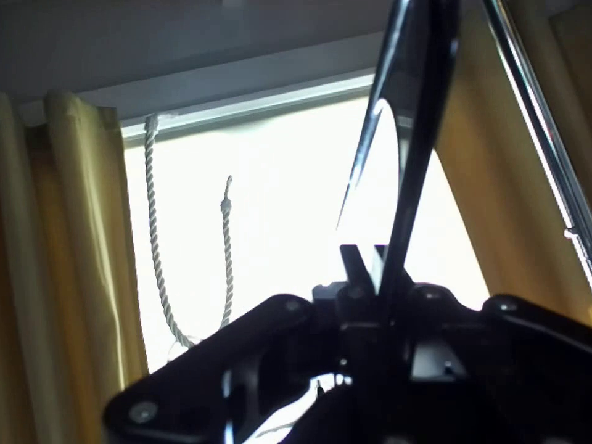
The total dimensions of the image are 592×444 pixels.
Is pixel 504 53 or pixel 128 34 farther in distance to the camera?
pixel 128 34

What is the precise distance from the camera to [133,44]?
1.453 meters

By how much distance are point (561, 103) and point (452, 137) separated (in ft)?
0.943

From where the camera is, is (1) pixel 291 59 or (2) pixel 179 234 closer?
(2) pixel 179 234

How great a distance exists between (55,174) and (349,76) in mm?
899

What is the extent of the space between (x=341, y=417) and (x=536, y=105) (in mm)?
506

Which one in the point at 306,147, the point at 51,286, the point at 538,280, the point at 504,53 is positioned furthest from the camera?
the point at 306,147

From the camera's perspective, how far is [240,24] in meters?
1.511

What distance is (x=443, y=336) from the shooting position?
0.329 ft

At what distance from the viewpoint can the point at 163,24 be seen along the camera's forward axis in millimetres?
1485

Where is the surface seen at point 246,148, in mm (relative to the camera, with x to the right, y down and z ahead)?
(-149, -221, 1350)

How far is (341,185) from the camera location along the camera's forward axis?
131.4 cm

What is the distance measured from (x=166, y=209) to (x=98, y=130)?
277 mm

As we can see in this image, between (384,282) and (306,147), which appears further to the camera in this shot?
(306,147)

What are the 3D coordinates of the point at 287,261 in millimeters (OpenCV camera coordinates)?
(-24, 107, 1235)

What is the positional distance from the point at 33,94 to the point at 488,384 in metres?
1.590

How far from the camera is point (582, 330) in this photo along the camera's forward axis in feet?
0.363

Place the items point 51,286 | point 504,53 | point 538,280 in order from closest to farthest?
point 504,53, point 51,286, point 538,280

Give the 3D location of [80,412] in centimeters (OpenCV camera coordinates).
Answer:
(-46.6, 41.1, 96.1)

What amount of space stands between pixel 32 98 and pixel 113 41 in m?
0.311

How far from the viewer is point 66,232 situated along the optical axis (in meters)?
1.078

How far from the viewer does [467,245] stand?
1.278m

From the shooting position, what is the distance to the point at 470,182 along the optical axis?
1257 mm
